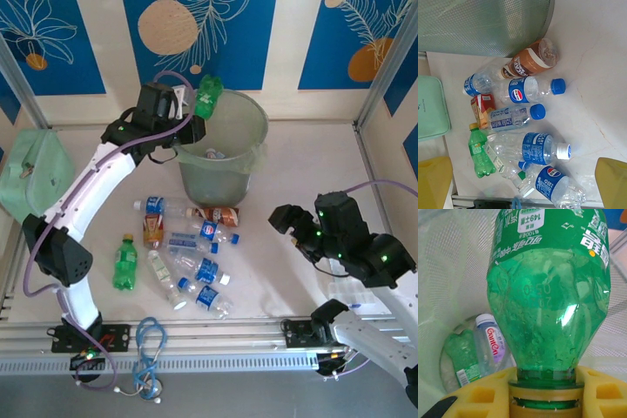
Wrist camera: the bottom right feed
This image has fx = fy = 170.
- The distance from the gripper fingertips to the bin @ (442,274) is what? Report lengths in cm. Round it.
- about 16 centimeters
